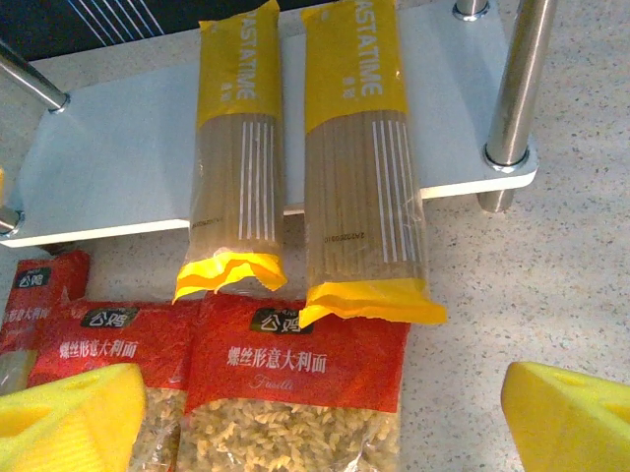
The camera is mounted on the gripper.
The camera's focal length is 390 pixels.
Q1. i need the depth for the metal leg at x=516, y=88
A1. Estimated at 20.5 centimetres.

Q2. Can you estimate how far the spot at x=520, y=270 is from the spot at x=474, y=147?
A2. Roughly 10.2 centimetres.

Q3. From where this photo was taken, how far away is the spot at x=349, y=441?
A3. It's about 24.6 centimetres away.

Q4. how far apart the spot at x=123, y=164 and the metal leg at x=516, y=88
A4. ~34.5 centimetres

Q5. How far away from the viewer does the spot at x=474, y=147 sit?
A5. About 27.7 centimetres from the camera.

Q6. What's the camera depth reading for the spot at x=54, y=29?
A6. Depth: 59.3 centimetres.

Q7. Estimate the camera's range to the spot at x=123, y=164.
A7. The depth is 37.8 centimetres.

